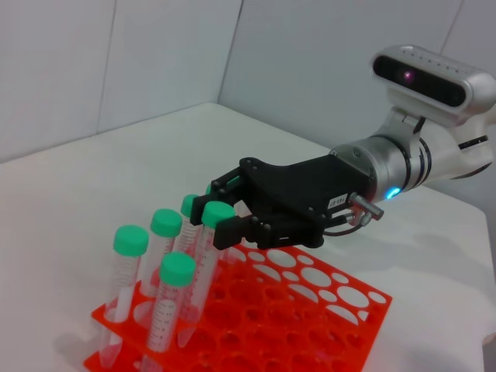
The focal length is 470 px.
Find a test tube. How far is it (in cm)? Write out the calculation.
Position in the image: (166, 221)
Opposite edges: (145, 295), (170, 210)
Size in pixels = √((170 − 145)² + (295 − 210)²) = 89 px
True size ≈ 6.2 cm
Depth = focal length × true size / size in pixels = 470 × 6.2 / 89 = 32.7 cm
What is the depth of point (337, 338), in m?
0.37
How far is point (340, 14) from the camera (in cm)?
87.2
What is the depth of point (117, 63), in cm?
65.3
